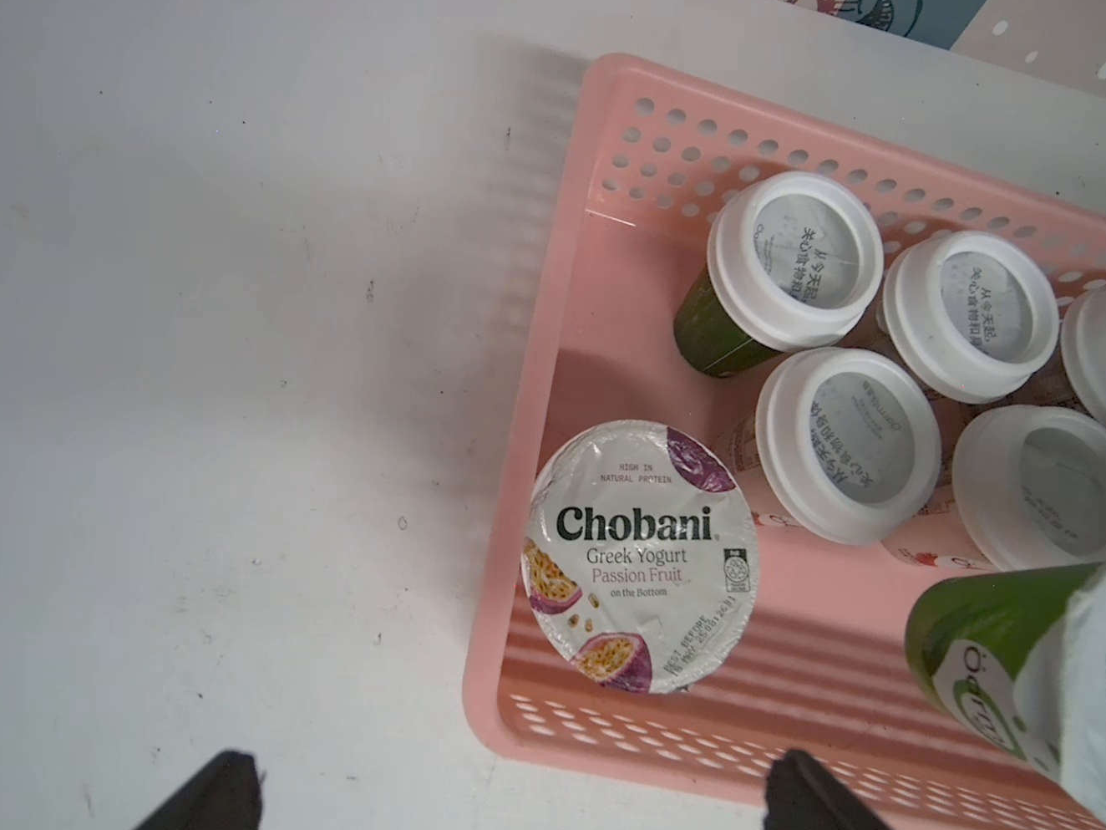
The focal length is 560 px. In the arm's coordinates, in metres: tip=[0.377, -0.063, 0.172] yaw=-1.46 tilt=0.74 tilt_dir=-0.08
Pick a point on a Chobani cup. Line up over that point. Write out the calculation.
Chobani cup: pixel (644, 557)
Going straight down, the gripper lands at: (469, 700)
Offset right in the picture ≈ 0.069 m
Offset up in the picture ≈ 0.044 m
Picture right, in the arm's axes = (cos(yaw), sin(yaw)) = (cos(-1.46), sin(-1.46)) = (0.111, -0.994)
Picture up, in the arm's axes = (-sin(yaw), cos(yaw)) = (0.994, 0.111)
Move = offset right × picture right + offset up × picture up = 0.069 × (0.111, -0.994) + 0.044 × (0.994, 0.111) = (0.051, -0.064) m
Target = tip + move = (0.377, -0.063) + (0.051, -0.064) = (0.428, -0.127) m
Distance to move = √(0.051² + (-0.064)²) = 0.082 m
Lined up to begin with (within 0.02 m)? 0.082 ≥ 0.02, so no
